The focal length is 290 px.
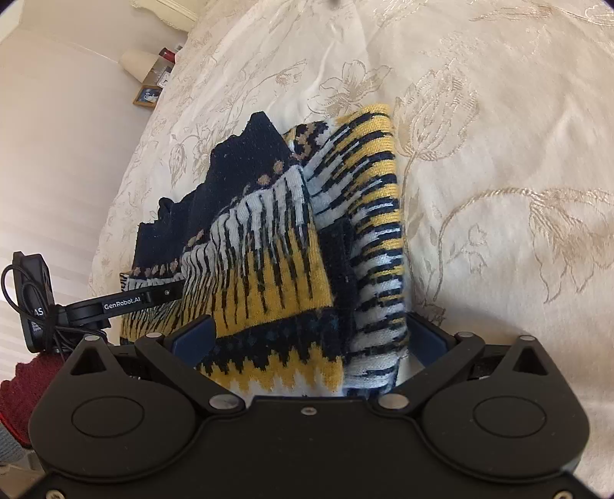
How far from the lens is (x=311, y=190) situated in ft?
0.535

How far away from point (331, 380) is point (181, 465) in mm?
86

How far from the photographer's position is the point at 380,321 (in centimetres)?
11.4

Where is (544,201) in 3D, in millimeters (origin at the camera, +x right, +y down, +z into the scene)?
(86, -19, 79)

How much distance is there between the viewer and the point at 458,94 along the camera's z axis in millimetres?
113

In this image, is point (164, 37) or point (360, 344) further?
point (164, 37)

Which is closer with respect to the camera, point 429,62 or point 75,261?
point 429,62

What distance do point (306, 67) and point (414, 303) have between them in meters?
0.214

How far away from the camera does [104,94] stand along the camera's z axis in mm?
1210

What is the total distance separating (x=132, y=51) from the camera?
114.9 centimetres

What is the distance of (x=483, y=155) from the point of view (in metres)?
0.100

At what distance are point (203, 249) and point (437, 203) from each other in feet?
0.593

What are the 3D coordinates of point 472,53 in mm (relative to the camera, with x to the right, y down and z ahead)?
(87, -107, 107)

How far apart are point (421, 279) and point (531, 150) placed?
0.238ft

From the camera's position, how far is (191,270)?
0.240 meters

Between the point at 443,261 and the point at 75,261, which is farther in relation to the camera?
the point at 75,261

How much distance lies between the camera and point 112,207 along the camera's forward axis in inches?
25.97
